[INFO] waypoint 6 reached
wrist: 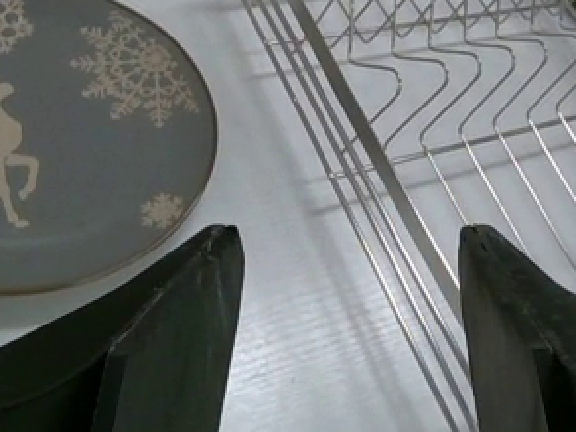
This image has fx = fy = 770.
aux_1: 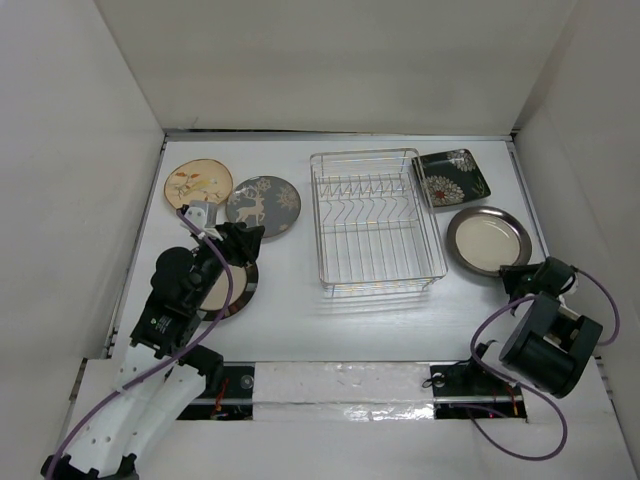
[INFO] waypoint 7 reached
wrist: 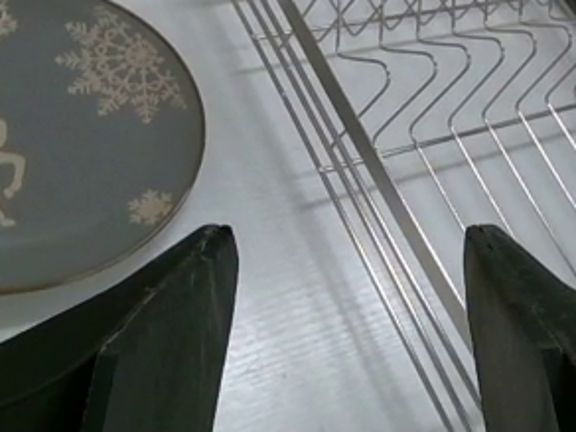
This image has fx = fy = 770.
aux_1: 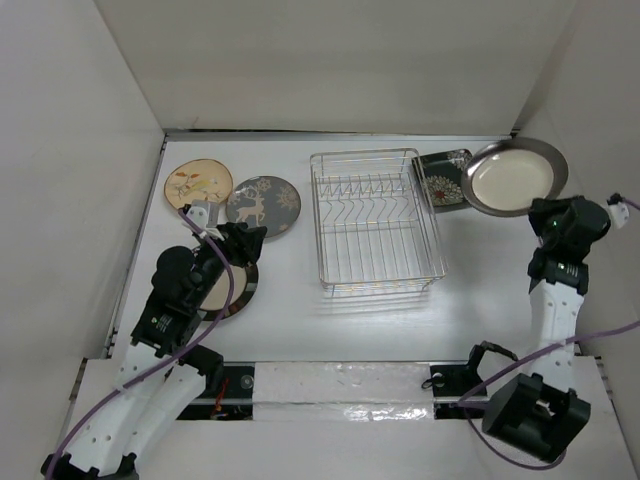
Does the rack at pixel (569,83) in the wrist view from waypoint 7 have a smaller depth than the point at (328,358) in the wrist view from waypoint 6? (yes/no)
No

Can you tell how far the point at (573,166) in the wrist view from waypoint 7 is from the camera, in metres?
0.544

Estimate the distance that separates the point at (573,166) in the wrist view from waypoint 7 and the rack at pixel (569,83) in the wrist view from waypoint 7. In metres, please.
0.084

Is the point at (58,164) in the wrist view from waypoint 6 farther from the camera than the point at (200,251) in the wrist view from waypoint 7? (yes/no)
Yes

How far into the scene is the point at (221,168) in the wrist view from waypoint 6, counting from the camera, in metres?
0.477

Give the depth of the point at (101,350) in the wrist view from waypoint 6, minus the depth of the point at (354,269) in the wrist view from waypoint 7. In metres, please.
-0.372

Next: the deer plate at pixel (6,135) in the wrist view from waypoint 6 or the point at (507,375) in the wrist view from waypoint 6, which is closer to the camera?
point at (507,375) in the wrist view from waypoint 6

